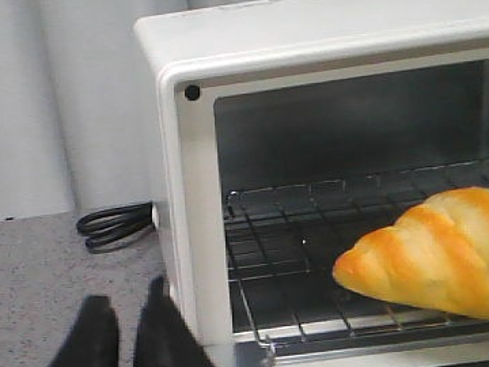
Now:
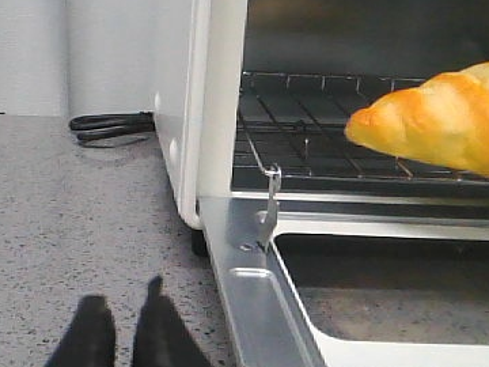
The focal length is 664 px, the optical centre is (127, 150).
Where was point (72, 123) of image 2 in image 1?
[79, 224]
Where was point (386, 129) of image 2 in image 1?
[370, 277]
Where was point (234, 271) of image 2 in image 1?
out of view
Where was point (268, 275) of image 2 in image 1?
out of view
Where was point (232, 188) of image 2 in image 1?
[235, 329]
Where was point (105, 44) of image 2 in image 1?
[99, 135]
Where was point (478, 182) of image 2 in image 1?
hidden
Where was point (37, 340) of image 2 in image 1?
out of view
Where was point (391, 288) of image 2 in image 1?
out of view
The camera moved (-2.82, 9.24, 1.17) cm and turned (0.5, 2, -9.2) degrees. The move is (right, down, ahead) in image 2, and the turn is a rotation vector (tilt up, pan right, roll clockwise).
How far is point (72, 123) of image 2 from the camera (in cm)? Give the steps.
In image 1: (79, 224)
Lens distortion: small
Without the rotation = (79, 224) rotated by (-0.5, -2, 9.2) degrees = (44, 220)
Parallax in y = 220 − 123 = 97 px
Pixels from centre = 220 − 150 = 70 px
Depth = (focal length × move down − pixels from centre × move ahead) ÷ parallax = (664 × 9.24 − 70 × 1.17) ÷ 97 = (6135.36 − 81.9) ÷ 97 = 6053.46 ÷ 97 = 62.4 cm
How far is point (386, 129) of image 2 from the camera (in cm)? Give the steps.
In image 1: (370, 277)
Lens distortion: small
Without the rotation = (370, 277) rotated by (-0.5, -2, 9.2) degrees = (321, 317)
Parallax in y = 317 − 129 = 188 px
Pixels from centre = 317 − 150 = 167 px
Depth = (focal length × move down − pixels from centre × move ahead) ÷ parallax = (664 × 9.24 − 167 × 1.17) ÷ 188 = (6135.36 − 195.39) ÷ 188 = 5939.97 ÷ 188 = 31.6 cm
